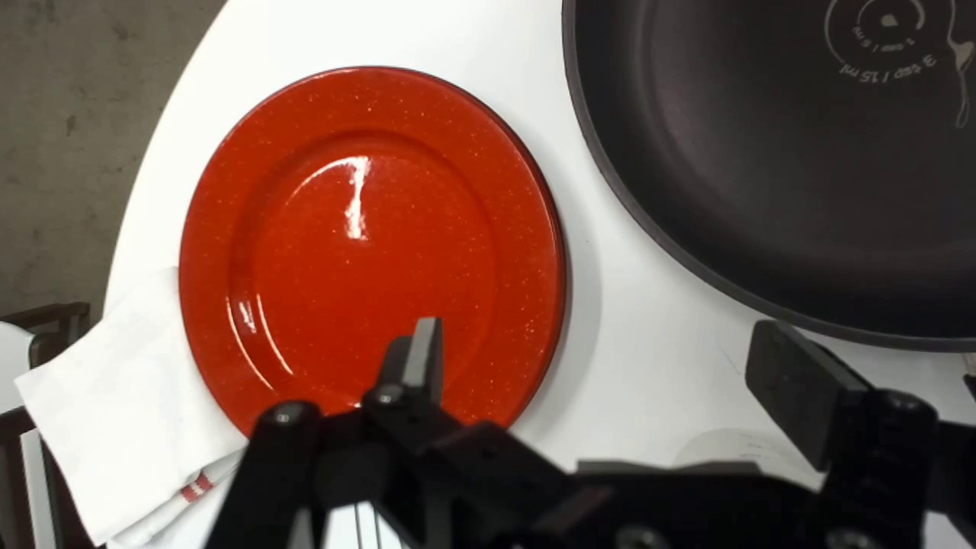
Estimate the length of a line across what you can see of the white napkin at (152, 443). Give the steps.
Real span ≈ 15.3 cm
Endpoints: (95, 326), (183, 508)
Span in the image = √((183 - 95)² + (508 - 326)²) = 202 px
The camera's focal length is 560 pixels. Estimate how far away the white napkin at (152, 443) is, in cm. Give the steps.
Distance from the camera = focal length × real span / span in the image = 560 × 15.3 / 202 = 42.4 cm
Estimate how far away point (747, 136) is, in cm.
29.9
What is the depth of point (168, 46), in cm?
139.3
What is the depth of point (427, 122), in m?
0.33
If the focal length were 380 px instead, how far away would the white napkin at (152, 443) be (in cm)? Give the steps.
Distance from the camera = focal length × real span / span in the image = 380 × 15.3 / 202 = 28.8 cm
